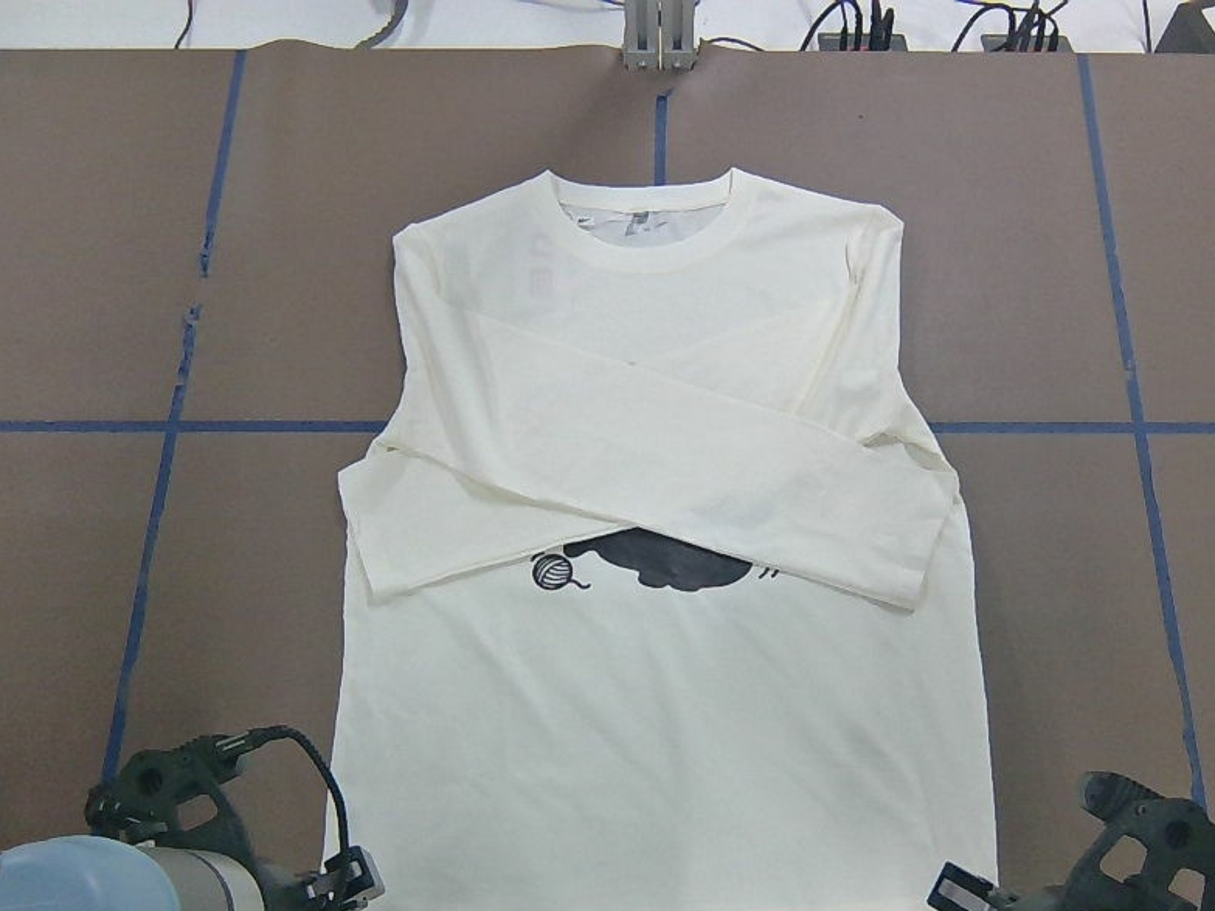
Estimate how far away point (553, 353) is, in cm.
92.0
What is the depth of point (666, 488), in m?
0.870
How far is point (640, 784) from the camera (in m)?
0.793
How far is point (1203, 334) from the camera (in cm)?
93.7
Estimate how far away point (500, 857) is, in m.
0.772
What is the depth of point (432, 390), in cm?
89.9
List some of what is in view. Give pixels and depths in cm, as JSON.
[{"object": "grey aluminium frame post", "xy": [658, 34], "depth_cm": 99.0}]
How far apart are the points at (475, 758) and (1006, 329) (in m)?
0.570
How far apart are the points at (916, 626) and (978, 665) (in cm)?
6.0
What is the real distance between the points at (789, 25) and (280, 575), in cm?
81.5
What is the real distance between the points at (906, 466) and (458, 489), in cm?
36.6
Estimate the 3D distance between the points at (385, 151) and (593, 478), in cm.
38.5
